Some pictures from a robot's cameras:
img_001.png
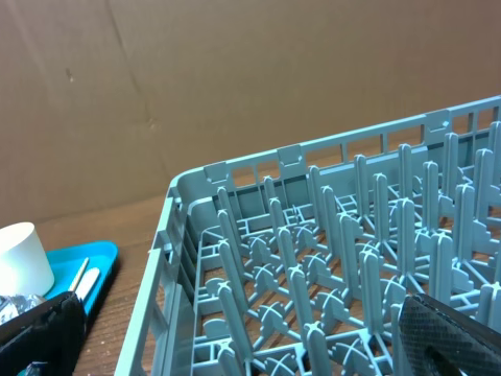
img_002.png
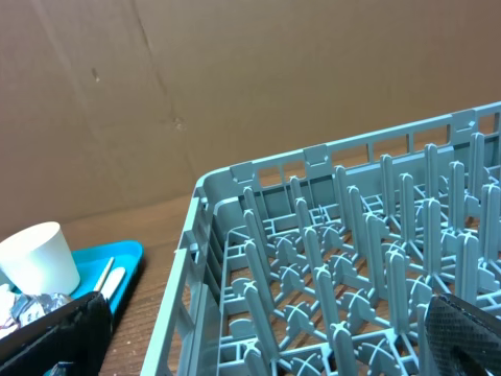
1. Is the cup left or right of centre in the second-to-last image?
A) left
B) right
A
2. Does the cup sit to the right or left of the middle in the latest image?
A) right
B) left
B
